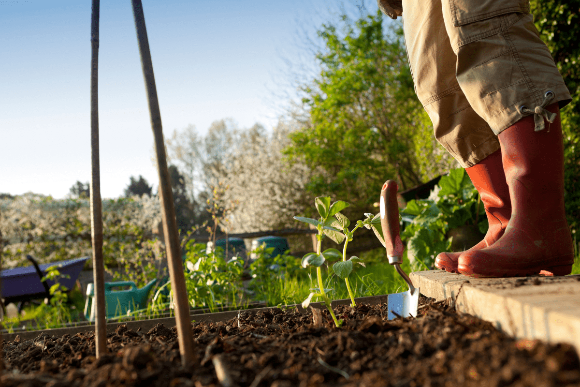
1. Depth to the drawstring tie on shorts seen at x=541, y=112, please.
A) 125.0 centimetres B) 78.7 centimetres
B)
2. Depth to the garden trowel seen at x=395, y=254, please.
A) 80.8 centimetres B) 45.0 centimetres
A)
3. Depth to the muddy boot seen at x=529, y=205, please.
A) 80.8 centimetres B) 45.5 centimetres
A)
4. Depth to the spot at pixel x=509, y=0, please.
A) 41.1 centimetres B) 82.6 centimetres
B)
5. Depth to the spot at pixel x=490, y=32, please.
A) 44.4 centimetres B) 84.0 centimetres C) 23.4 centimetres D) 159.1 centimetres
B)
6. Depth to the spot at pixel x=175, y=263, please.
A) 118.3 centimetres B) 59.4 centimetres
B)
